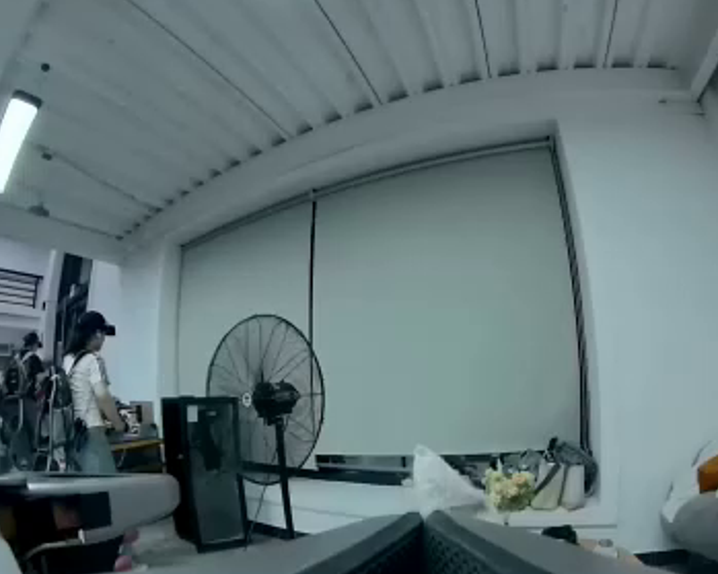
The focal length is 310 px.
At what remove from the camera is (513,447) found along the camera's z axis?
1.35 meters

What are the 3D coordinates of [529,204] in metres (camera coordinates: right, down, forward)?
(0.955, -0.524, 1.669)

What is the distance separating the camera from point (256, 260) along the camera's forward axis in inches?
99.74

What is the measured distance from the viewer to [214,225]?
284.5cm

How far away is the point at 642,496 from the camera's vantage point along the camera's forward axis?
80.3cm

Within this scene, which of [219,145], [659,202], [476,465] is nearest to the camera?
[659,202]

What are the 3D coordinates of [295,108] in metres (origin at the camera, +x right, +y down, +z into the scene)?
(-0.466, -1.239, 2.174)

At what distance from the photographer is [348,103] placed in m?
2.10

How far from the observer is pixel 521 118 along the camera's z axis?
62.26 inches

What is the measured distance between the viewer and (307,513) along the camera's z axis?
1.60 meters

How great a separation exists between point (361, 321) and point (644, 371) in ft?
5.19

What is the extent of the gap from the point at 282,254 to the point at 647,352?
2360 millimetres

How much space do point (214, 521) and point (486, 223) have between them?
98.58 inches

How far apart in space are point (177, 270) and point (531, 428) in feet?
10.85

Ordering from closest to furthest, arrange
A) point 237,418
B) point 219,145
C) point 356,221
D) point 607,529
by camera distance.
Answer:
point 607,529
point 237,418
point 356,221
point 219,145

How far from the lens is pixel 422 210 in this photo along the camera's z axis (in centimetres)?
195.7

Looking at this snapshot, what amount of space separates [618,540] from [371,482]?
148.5 centimetres

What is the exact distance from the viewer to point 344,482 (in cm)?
179.2

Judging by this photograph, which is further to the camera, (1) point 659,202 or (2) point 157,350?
(2) point 157,350

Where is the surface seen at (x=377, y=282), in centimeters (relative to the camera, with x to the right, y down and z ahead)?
(11.2, -2.8, 196.5)

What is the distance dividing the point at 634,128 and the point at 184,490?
3.45m

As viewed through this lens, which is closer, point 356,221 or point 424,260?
point 424,260

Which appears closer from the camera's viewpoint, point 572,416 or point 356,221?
point 572,416
